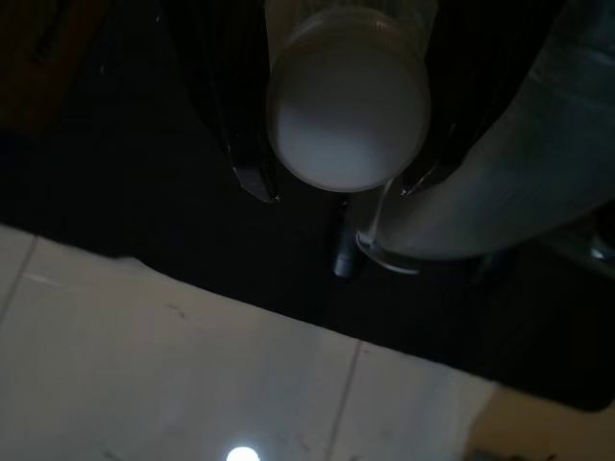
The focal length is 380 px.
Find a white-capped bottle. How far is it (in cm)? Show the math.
Location: (348, 107)
Opposite edges: (267, 96), (429, 96)
Apparent size = 429 - 267 = 162 px
True size ≈ 3.3 cm
Distance = focal length * true size / apparent size = 380 * 3.3 / 162 = 7.7 cm
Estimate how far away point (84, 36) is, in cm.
52.2
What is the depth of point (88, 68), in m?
0.530
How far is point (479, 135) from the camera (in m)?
0.076
